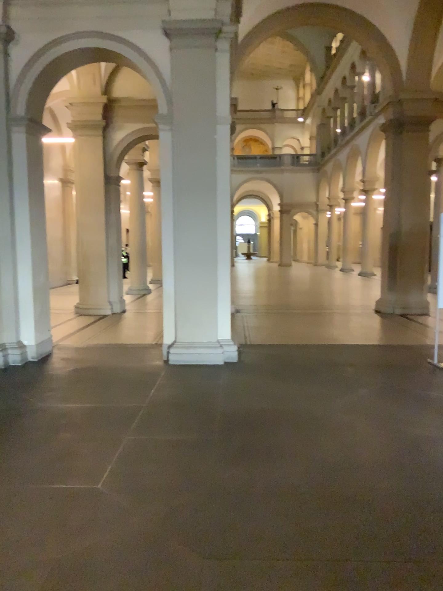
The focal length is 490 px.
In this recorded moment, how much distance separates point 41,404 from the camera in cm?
465

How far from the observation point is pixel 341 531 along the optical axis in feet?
8.61

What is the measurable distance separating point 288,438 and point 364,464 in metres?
0.65

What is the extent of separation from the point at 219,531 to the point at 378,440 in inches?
67.0

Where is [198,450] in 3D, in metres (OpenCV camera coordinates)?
(-0.17, 1.20, 3.64)

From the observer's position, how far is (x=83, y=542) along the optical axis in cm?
252

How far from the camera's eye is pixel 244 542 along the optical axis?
252 cm

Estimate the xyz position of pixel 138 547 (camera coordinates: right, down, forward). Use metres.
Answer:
(-0.42, 1.31, 2.48)

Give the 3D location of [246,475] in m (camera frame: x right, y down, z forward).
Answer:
(0.17, 1.24, 3.23)

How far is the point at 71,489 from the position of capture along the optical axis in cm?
306

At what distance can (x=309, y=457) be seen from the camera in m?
3.51

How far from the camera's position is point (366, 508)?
284 centimetres

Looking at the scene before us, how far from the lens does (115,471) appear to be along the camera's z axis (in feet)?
10.9

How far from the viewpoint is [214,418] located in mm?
4320
